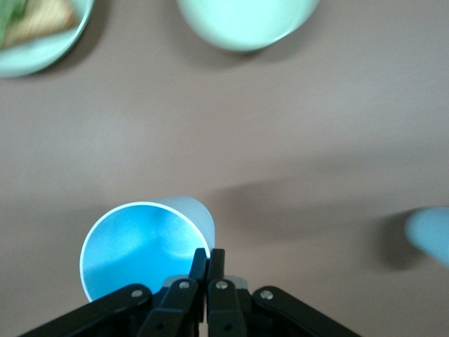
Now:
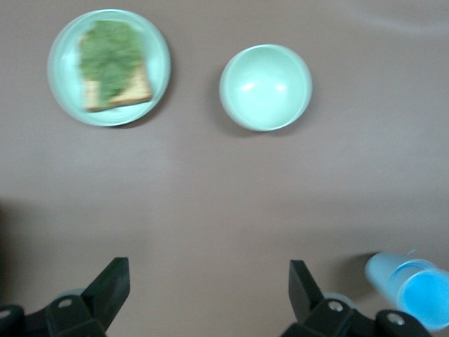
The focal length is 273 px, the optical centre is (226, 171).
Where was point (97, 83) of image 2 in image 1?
out of view
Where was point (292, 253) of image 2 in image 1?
[309, 222]
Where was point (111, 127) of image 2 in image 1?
[27, 77]
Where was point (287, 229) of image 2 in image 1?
[300, 192]
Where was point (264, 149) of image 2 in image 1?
[255, 82]
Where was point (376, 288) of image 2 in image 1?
[422, 254]
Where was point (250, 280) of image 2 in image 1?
[256, 266]
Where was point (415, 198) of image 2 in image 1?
out of view
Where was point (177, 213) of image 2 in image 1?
[144, 190]
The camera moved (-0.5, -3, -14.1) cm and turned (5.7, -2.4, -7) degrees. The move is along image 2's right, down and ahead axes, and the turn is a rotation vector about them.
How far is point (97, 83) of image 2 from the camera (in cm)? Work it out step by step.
Same point in image 1: out of view, so can't triangulate
Estimated depth ~ 45.5 cm
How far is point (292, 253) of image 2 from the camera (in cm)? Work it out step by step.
Same point in image 1: (309, 222)
Lens distortion: small
Corrected for the turn = (309, 222) rotated by (-5.7, 2.4, 7) degrees = (315, 263)
Disparity in x = 315 - 292 = 23 px
Pixels from centre = 315 - 226 = 89 px
Depth = (focal length * move right - pixels from centre * move ahead) / disparity = (273 * (-0.5) - 89 * (-14.1)) / 23 = (-136.5 - (-1254.9)) / 23 = 1118.4 / 23 = 48.6 cm
